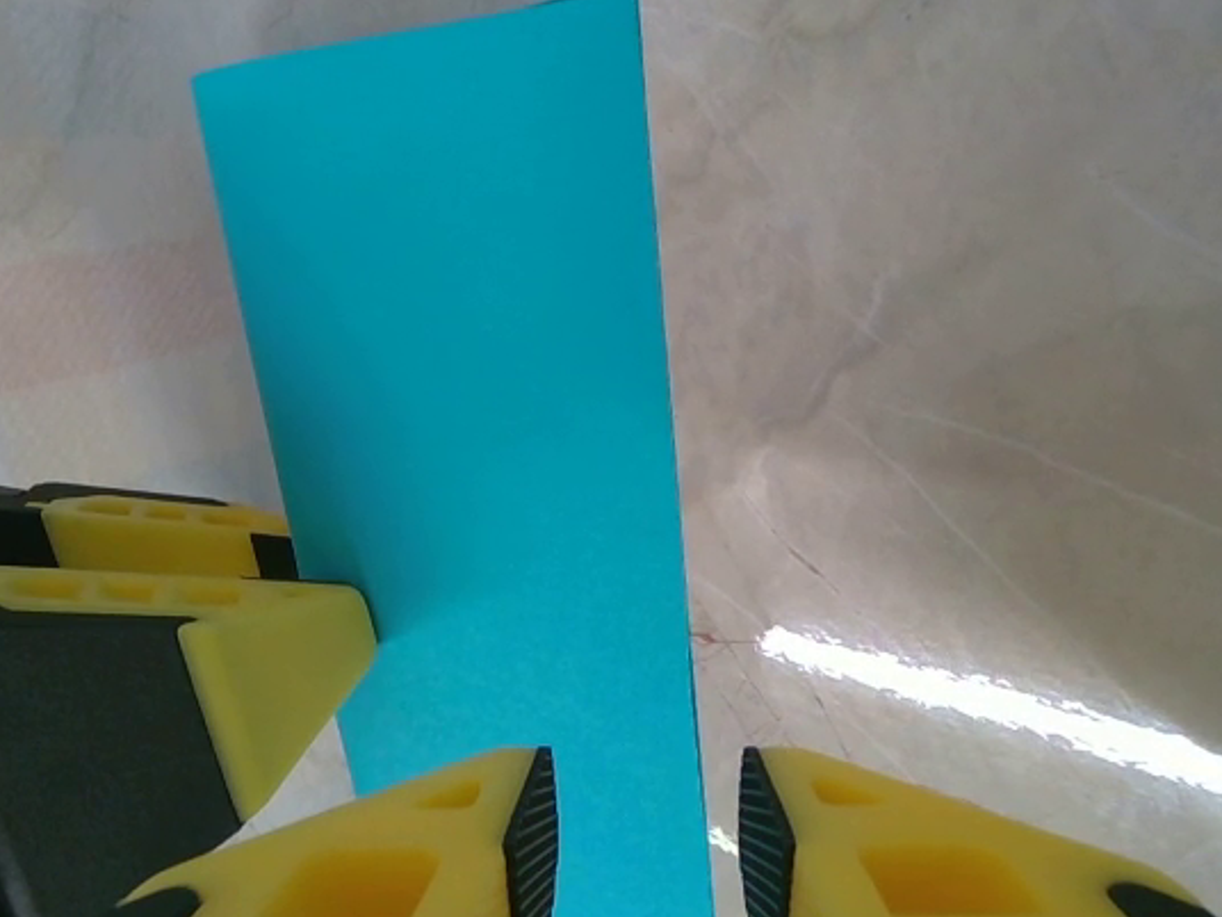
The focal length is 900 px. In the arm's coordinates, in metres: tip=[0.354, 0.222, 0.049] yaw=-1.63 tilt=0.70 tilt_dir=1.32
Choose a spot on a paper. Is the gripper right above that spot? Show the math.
Paper: pixel (463, 315)
Spot straight below the gripper: (825, 642)
Offset right in the picture ≈ -0.064 m
Offset up in the picture ≈ 0.038 m
Picture right, in the arm's axes = (cos(yaw), sin(yaw)) = (cos(-1.63), sin(-1.63)) = (-0.059, -0.998)
Picture up, in the arm's axes = (-sin(yaw), cos(yaw)) = (0.998, -0.059)
Move = offset right · picture right + offset up · picture up = -0.064 · (-0.059, -0.998) + 0.038 · (0.998, -0.059) = (0.042, 0.062) m
New position = tip + move = (0.354, 0.222) + (0.042, 0.062) = (0.396, 0.284) m
Distance to move = √(0.042² + 0.062²) = 0.075 m
Lined up (within 0.02 m)? 0.075 ≥ 0.02, so no
